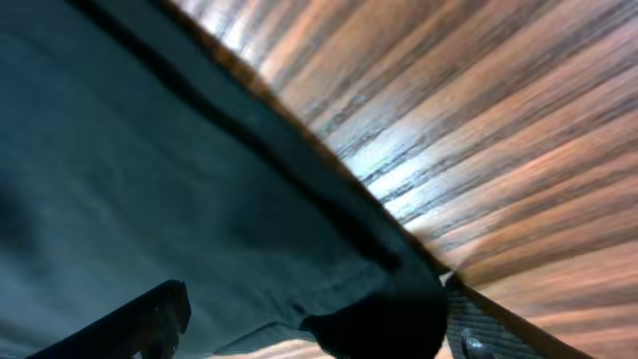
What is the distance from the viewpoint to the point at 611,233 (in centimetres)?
6.8

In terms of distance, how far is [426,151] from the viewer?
6.6cm

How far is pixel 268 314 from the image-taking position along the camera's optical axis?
125 millimetres

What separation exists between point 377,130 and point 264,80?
0.080 ft

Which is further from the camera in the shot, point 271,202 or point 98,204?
point 98,204

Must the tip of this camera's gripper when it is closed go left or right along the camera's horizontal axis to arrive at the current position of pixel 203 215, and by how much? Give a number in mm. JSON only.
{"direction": "left", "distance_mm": 34}

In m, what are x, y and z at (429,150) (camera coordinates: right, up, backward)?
(0.023, 0.006, -0.065)

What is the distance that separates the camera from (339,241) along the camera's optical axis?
0.293 feet

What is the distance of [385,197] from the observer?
0.252 feet

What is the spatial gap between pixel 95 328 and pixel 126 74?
0.05 m

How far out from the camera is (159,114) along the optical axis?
0.08 m

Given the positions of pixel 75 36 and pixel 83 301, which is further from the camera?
pixel 83 301

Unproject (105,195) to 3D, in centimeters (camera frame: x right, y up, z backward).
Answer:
(-6.9, -0.6, -10.5)

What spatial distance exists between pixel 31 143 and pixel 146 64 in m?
0.06

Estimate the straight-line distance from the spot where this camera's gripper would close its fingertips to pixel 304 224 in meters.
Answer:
0.02

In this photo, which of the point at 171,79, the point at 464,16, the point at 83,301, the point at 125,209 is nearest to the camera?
the point at 464,16

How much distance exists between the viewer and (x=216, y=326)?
14.6 centimetres

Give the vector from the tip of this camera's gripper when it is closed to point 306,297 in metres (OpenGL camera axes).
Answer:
(-0.003, -0.006, -0.015)

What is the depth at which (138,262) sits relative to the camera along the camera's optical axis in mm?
130

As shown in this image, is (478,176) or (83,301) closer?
(478,176)

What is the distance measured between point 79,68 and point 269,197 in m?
0.05

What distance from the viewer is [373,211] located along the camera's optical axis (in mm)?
80

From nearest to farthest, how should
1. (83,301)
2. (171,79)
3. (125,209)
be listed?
(171,79), (125,209), (83,301)

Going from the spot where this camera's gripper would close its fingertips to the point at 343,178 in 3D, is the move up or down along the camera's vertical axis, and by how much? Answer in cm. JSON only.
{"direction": "up", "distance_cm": 3.5}

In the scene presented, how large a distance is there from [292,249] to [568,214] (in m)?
0.07

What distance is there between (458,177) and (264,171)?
0.04 m

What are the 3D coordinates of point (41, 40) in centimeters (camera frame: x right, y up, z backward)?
(-6.0, 3.0, -6.9)
